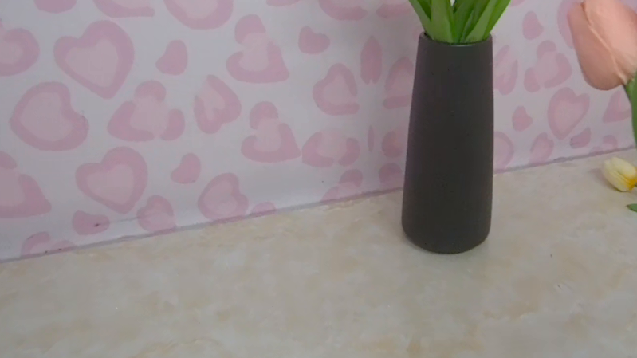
> Is the 0.14 metres opening of the gripper wide enough for the black vase?
[A] Yes [B] No
[A] Yes
> pick left or right: which way must the black vase move to be horizontally centred in the image?
[A] left [B] right
[A] left
